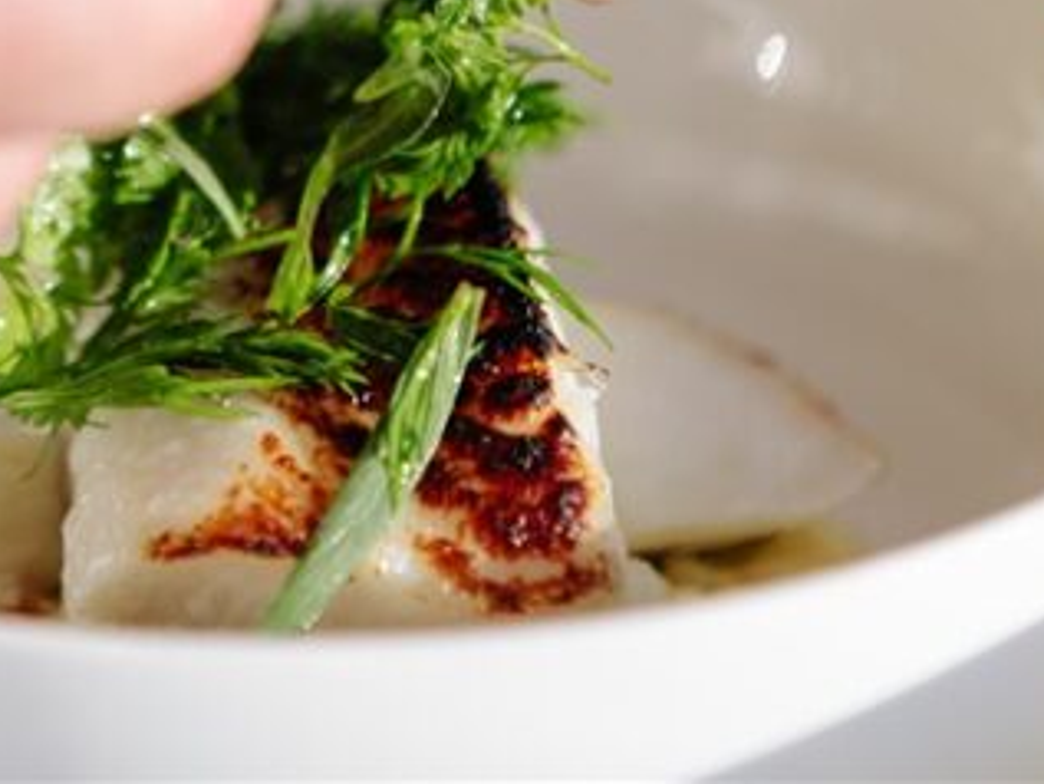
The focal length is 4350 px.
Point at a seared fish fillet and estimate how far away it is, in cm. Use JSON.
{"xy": [301, 446], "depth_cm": 36.5}
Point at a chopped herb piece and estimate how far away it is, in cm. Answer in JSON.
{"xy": [383, 469], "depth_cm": 35.5}
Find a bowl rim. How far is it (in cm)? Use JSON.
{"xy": [936, 561], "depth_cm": 31.3}
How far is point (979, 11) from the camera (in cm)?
44.6
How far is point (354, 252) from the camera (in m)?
0.386
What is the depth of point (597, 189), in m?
0.460
